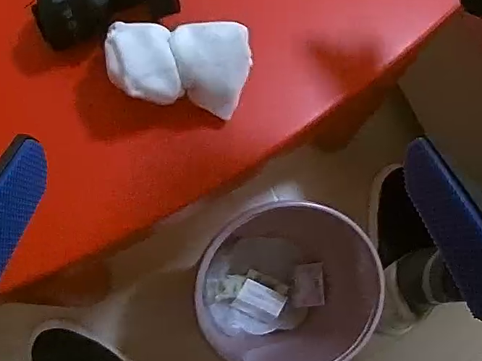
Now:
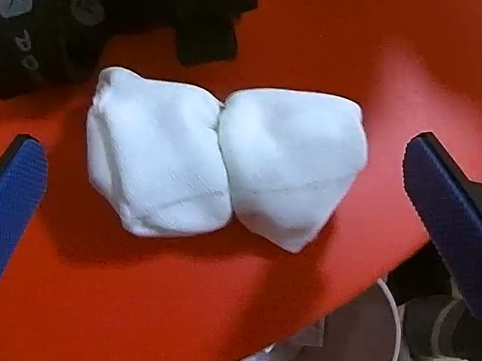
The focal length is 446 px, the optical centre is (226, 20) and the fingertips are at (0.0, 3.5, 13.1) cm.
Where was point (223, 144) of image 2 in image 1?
[172, 46]
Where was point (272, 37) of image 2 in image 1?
[205, 3]
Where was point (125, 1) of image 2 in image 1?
out of view
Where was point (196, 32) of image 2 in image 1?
out of view
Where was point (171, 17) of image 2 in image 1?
out of view
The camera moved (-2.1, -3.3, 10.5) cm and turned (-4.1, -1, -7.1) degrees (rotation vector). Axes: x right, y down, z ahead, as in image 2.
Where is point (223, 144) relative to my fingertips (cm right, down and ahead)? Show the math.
Match in image 1: (172, 46)
Lens distortion: small
Corrected for the turn = (172, 46) rotated by (4.1, 1, 7.1) degrees = (179, 8)
Parallax in y = 8 - 144 = -136 px
Pixels from centre = 8 - 20 = -12 px
Depth = (focal length * move down - pixels from centre * move ahead) / parallax = (446 * (-3.3) - (-12) * 10.5) / (-136) = (-1471.8 - (-126)) / (-136) = -1345.8 / (-136) = 9.9 cm
Right of the camera = (x - centre x) * depth / focal length = (223 - 226) * 9.9 / 446 = -0.1 cm
Down from the camera = (y - centre y) * depth / focal length = (144 - 20) * 9.9 / 446 = 2.8 cm
Offset = (right, down, depth) - fingertips = (-0.1, 2.8, 9.9) - (0.0, 3.5, 13.1) = (-0.1, -0.7, -3.2) cm
Would the fingertips close on that exact spot? maybe
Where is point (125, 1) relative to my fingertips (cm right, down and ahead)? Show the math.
Match in image 1: out of view, so can't triangulate
Estimated depth ≈ 11.7 cm
Right of the camera = (x - centre x) * depth / focal length = (125 - 226) * 11.7 / 446 = -2.6 cm
Down from the camera = (y - centre y) * depth / focal length = (1 - 20) * 11.7 / 446 = -0.5 cm
Offset = (right, down, depth) - fingertips = (-2.6, -0.5, 11.7) - (0.0, 3.5, 13.1) = (-2.6, -4.0, -1.4) cm
Would the fingertips close on that exact spot? no
